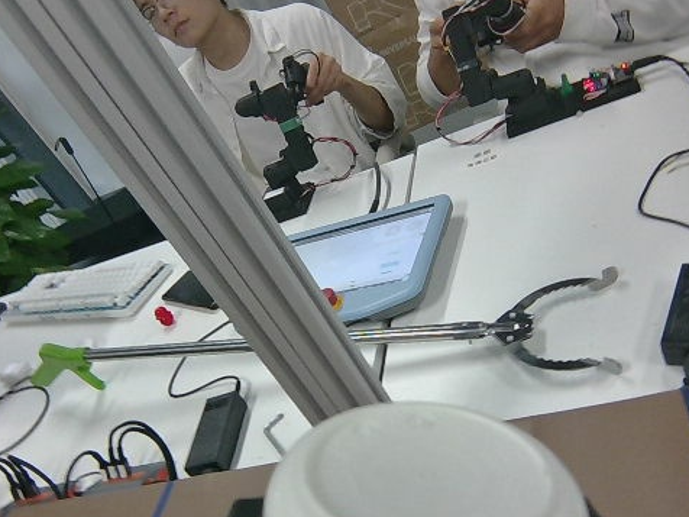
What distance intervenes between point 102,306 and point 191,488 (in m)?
0.519

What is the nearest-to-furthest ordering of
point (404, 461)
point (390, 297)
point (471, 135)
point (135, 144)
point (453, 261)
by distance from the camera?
point (404, 461) < point (135, 144) < point (390, 297) < point (453, 261) < point (471, 135)

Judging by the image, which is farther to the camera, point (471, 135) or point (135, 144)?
point (471, 135)

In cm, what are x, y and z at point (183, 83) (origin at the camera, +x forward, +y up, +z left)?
(39.0, 9.9, 9.2)

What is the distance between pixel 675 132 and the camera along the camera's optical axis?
95.7 cm

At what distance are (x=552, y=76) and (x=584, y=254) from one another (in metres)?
0.530

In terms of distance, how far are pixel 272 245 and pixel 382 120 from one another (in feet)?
3.218

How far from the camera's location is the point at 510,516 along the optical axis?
108 millimetres

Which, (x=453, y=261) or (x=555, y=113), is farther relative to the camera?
(x=555, y=113)

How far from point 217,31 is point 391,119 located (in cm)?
38.7

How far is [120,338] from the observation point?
0.976 metres

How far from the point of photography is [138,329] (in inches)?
38.55

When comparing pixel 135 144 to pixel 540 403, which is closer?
pixel 135 144

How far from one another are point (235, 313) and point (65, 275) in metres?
0.819

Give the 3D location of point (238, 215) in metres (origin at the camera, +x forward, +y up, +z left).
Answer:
(0.425, 0.027, 0.067)

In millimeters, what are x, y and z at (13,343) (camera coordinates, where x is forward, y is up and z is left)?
(1050, -133, 513)

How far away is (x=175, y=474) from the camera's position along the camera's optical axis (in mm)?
707

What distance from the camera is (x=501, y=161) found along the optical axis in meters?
1.049

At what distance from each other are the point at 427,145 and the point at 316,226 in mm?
270

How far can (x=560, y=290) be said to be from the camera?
75.4cm

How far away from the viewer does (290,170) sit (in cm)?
112.5

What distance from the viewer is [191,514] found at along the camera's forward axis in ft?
1.877

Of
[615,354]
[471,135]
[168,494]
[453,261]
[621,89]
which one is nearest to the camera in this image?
[168,494]
